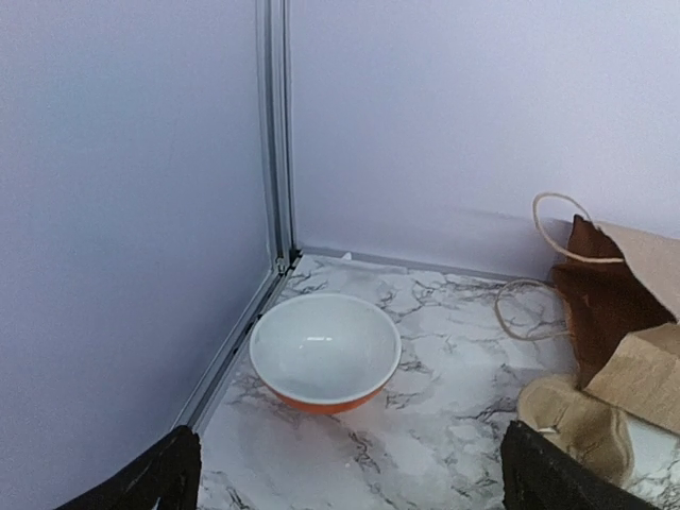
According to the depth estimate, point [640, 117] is 31 cm from the camera.
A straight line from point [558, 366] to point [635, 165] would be 27 cm long.
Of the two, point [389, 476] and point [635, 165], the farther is point [635, 165].
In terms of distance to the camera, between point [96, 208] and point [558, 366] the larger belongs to point [558, 366].
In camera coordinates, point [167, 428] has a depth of 29 cm.
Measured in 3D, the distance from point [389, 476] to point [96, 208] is 28 cm.
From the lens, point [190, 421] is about 31 cm away.
